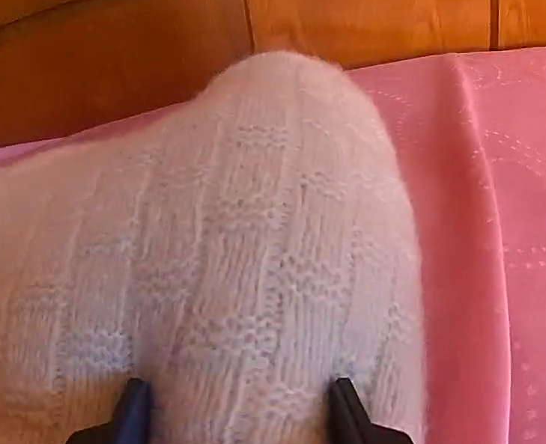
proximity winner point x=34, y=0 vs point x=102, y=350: Point x=102, y=350
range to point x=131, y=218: 0.128 meters
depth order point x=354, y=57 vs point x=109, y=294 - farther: Point x=354, y=57
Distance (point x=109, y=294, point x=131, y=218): 0.025 meters
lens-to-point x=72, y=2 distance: 0.448 meters
